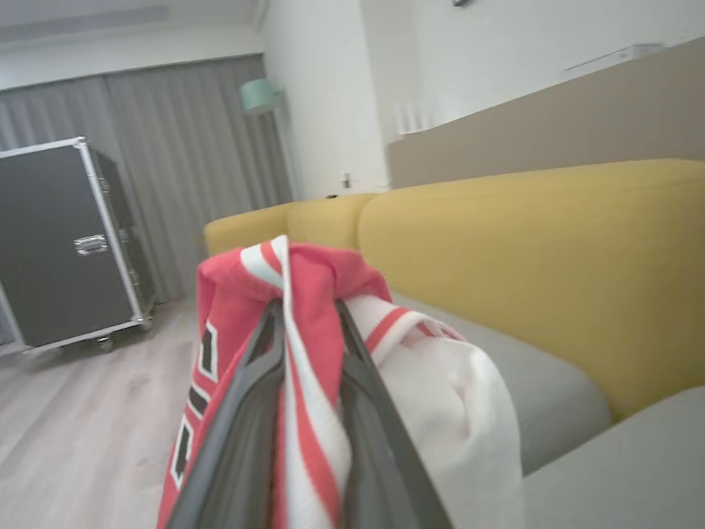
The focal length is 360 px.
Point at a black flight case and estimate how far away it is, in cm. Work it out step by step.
Position in the image: (54, 243)
Endpoints: (23, 147), (87, 340)
Size in pixels = sqrt((87 - 23)^2 + (340 - 147)^2) = 203 px
True size ≈ 118.6 cm
Distance = focal length * true size / size in pixels = 360 * 118.6 / 203 = 210.3 cm
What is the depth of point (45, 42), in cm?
282.1
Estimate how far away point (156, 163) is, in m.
3.255
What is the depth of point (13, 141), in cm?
290.6
